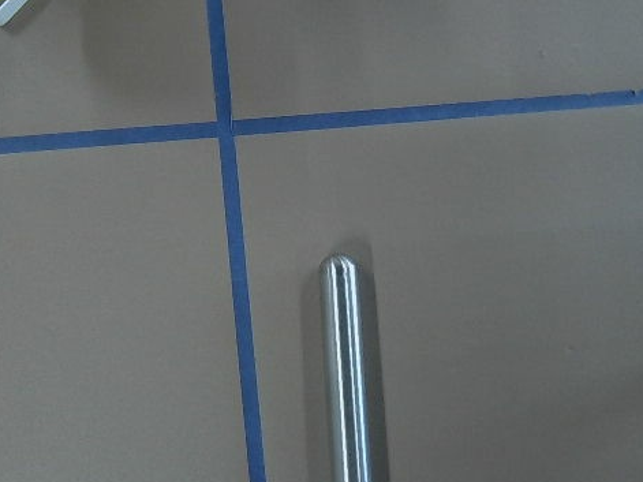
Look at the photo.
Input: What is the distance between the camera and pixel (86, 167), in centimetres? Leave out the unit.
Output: 38.8
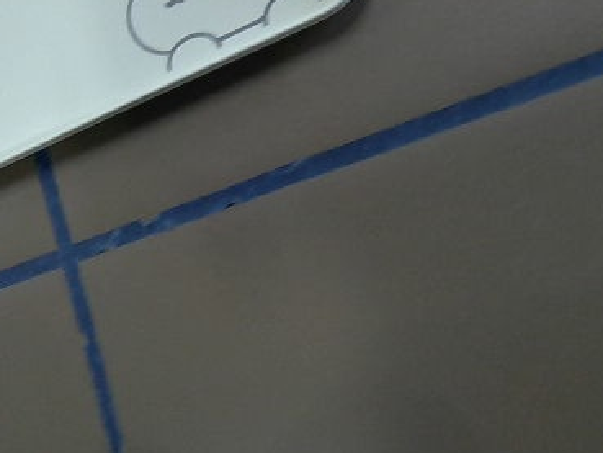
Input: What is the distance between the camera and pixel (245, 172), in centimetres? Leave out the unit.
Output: 35.8
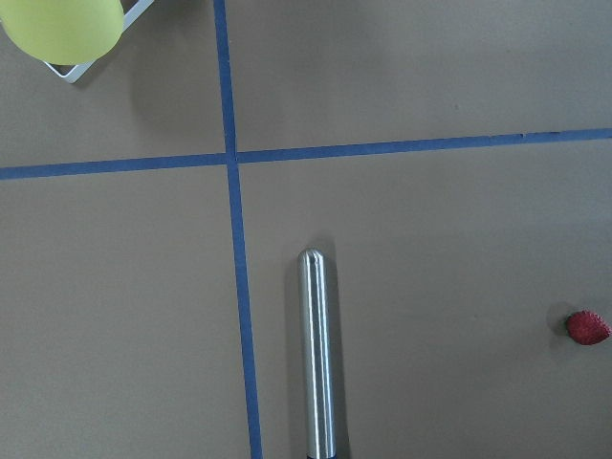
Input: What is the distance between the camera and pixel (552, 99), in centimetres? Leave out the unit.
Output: 41.1
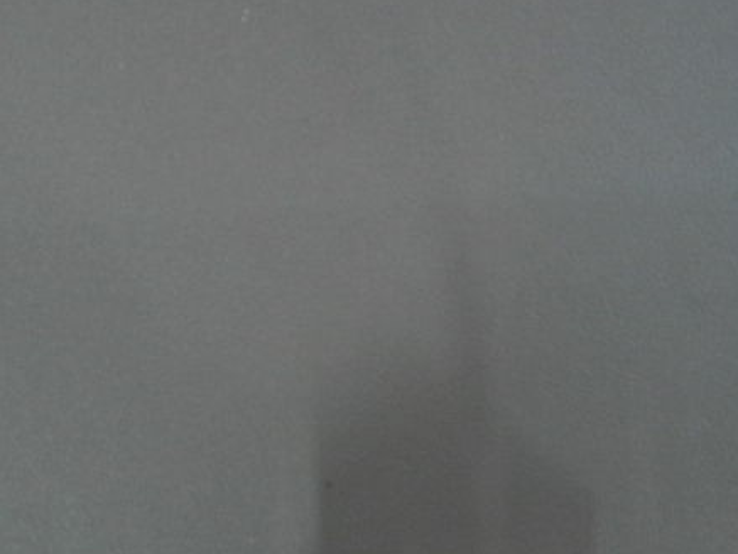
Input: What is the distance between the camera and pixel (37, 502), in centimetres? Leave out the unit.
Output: 15.9
